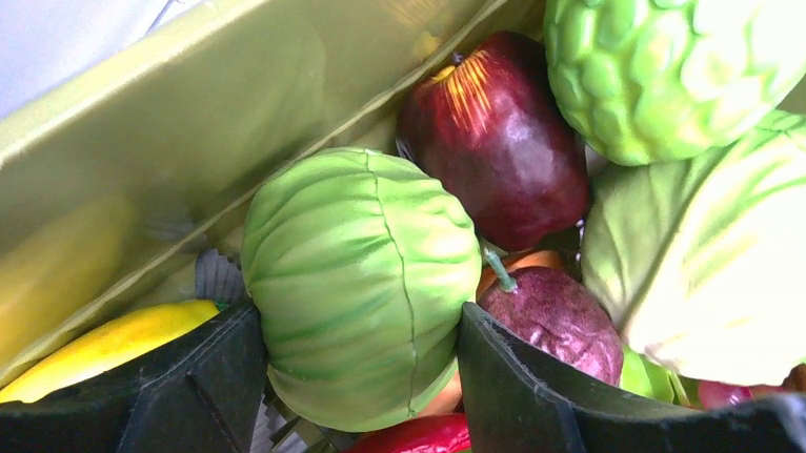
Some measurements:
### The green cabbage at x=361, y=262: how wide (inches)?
Around 2.6 in.

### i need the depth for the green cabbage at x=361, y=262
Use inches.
Around 4.5 in.

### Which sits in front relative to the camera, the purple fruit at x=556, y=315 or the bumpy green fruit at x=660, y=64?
The bumpy green fruit.

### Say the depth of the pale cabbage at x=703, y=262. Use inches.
Around 5.5 in.

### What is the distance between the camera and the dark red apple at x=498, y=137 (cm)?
Around 15.6 cm.

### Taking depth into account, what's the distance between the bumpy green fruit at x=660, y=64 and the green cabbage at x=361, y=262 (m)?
Around 0.090 m.

